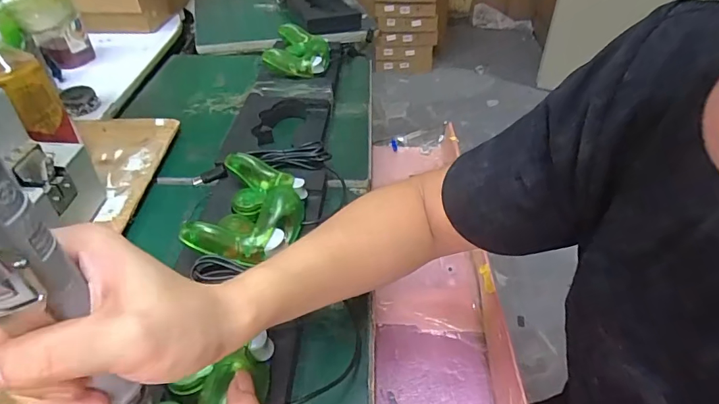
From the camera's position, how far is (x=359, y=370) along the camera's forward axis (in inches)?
14.76

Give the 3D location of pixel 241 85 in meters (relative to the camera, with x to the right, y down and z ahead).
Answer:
(-0.211, -0.210, 0.793)

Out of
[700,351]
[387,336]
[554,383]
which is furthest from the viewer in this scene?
[554,383]

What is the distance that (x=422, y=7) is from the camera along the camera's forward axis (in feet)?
7.806

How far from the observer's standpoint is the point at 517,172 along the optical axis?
0.304 meters

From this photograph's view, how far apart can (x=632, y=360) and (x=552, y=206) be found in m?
0.101

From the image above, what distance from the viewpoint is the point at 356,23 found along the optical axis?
100.7 cm

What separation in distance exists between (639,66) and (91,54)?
91.8 centimetres

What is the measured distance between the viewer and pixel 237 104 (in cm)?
72.4

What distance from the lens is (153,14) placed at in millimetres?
961

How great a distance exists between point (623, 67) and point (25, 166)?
49.2cm

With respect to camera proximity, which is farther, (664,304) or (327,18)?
(327,18)

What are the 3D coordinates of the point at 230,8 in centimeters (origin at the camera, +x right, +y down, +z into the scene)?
(-32.3, -48.7, 110.9)

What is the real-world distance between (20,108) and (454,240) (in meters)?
0.495

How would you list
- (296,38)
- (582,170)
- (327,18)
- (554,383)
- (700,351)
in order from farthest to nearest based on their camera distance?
1. (554,383)
2. (327,18)
3. (296,38)
4. (582,170)
5. (700,351)

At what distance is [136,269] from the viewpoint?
212mm

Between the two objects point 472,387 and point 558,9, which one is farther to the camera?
point 558,9

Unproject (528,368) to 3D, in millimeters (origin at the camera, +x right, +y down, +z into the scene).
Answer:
(454, 446, 1186)

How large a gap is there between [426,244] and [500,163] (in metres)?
0.115

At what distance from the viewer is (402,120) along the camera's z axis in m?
2.219

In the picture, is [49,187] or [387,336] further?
[387,336]

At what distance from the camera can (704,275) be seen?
0.206m

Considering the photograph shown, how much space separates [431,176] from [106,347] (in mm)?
308
